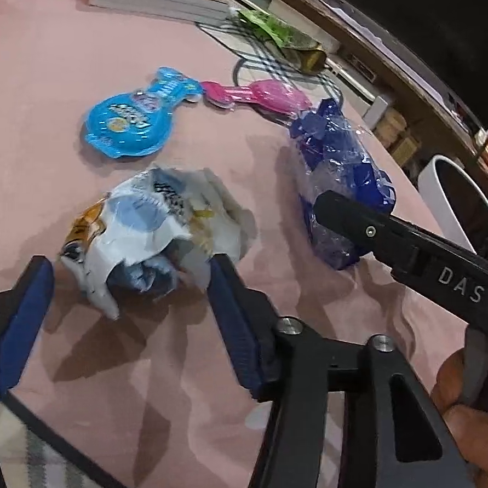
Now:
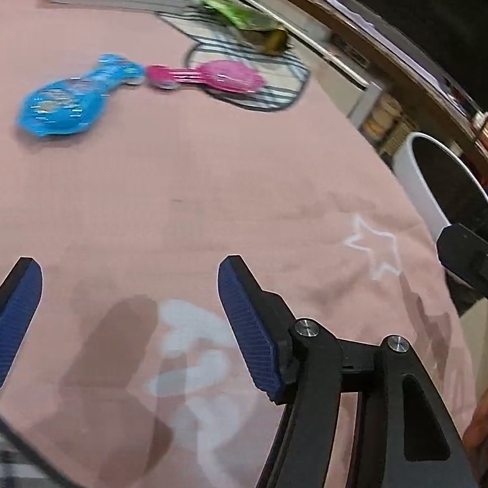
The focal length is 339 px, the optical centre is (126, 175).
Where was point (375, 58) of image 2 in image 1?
[382, 73]
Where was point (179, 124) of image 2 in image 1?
[240, 146]
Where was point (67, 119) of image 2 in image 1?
[138, 139]
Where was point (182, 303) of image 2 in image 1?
hidden
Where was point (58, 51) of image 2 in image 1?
[108, 59]
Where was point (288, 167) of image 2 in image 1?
hidden
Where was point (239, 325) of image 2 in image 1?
on the gripper
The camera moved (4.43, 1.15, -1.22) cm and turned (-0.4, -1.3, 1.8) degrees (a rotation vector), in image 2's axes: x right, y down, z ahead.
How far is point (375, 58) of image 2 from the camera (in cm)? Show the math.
Same point in image 1: (382, 73)
Lens distortion: too large to triangulate
Depth ≈ 83.3 cm
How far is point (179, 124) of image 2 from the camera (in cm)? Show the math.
Same point in image 1: (240, 146)
Lens distortion: too large to triangulate
Depth ≈ 22.6 cm
